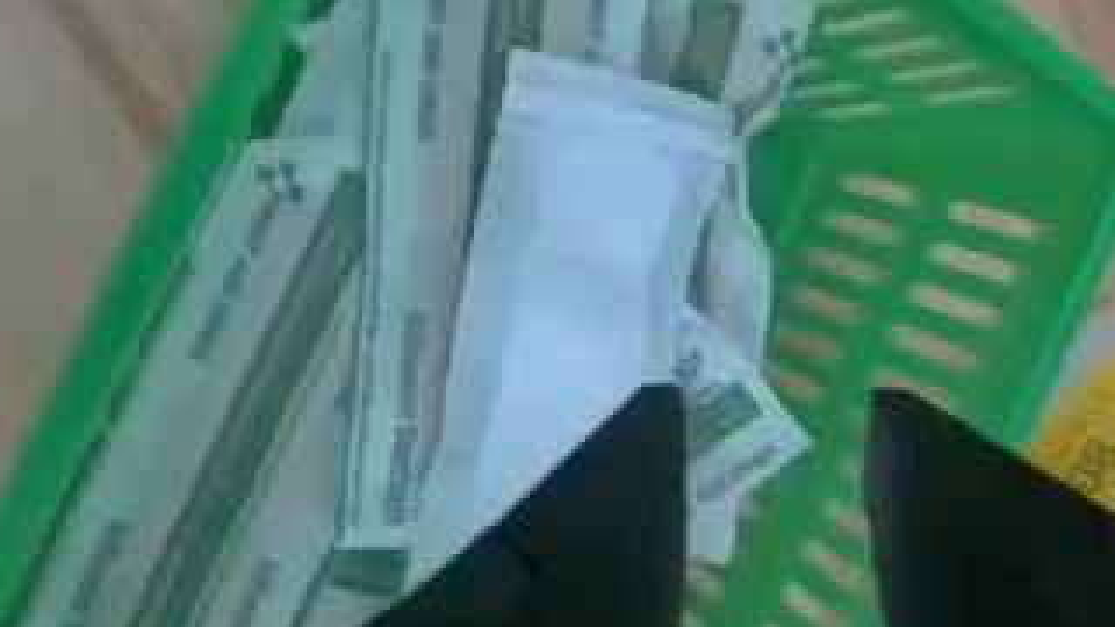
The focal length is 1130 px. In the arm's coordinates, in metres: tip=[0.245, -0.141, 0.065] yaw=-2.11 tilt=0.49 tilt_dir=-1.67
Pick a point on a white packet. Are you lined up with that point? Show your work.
White packet: pixel (587, 266)
Spot straight below the gripper: (608, 332)
Gap right in the image ≈ -0.003 m
Gap up in the image ≈ 0.009 m
Image right, in the arm's axes = (cos(yaw), sin(yaw)) = (cos(-2.11), sin(-2.11)) = (-0.513, -0.858)
Image up, in the arm's axes = (-sin(yaw), cos(yaw)) = (0.858, -0.513)
Move = gap right * image right + gap up * image up = -0.003 * (-0.513, -0.858) + 0.009 * (0.858, -0.513) = (0.009, -0.002) m
Target = tip + move = (0.245, -0.141) + (0.009, -0.002) = (0.254, -0.143) m
Length of the move = sqrt(0.009^2 + (-0.002)^2) = 0.009 m
Lined up (within 0.02 m)? 0.009 < 0.02, so yes
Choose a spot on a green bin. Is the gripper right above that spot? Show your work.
Green bin: pixel (1088, 130)
Spot straight below the gripper: (608, 332)
Gap right in the image ≈ 0.061 m
Gap up in the image ≈ 0.026 m
Image right, in the arm's axes = (cos(yaw), sin(yaw)) = (cos(-2.11), sin(-2.11)) = (-0.513, -0.858)
Image up, in the arm's axes = (-sin(yaw), cos(yaw)) = (0.858, -0.513)
Move = gap right * image right + gap up * image up = 0.061 * (-0.513, -0.858) + 0.026 * (0.858, -0.513) = (-0.009, -0.066) m
Target = tip + move = (0.245, -0.141) + (-0.009, -0.066) = (0.236, -0.207) m
Length of the move = sqrt((-0.009)^2 + (-0.066)^2) = 0.067 m
Lined up (within 0.02 m)? 0.067 >= 0.02, so no
